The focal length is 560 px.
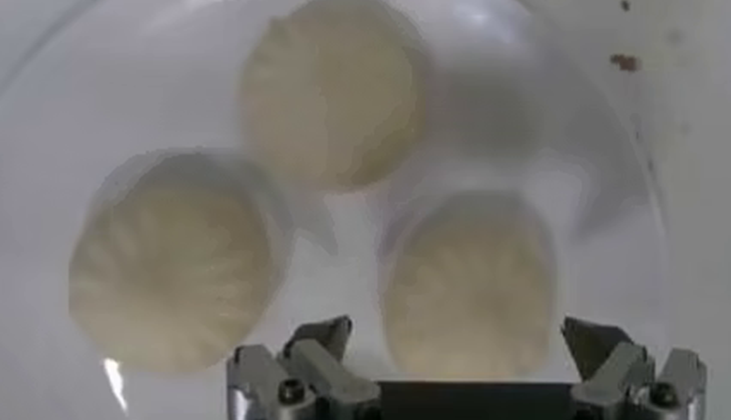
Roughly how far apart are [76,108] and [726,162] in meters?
0.31

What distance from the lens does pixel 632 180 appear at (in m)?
0.25

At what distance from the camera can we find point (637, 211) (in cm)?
25.1

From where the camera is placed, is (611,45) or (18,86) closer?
(18,86)

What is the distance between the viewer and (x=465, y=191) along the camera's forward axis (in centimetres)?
26.2

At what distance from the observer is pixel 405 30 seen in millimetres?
248

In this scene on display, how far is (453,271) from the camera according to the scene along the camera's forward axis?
0.26m

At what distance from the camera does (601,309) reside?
254mm

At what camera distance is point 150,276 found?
25.4cm

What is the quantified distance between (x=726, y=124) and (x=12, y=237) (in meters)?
0.34

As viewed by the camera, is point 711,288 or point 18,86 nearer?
point 18,86

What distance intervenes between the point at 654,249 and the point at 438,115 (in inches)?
4.73

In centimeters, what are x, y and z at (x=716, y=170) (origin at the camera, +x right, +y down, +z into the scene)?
(18.1, -2.0, 26.9)

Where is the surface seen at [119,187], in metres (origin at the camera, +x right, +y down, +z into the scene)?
(-0.106, -0.010, 0.257)

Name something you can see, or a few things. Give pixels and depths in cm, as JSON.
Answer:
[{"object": "bun", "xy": [469, 285], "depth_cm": 25.6}]

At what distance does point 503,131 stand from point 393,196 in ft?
0.19

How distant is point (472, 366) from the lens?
0.27 meters
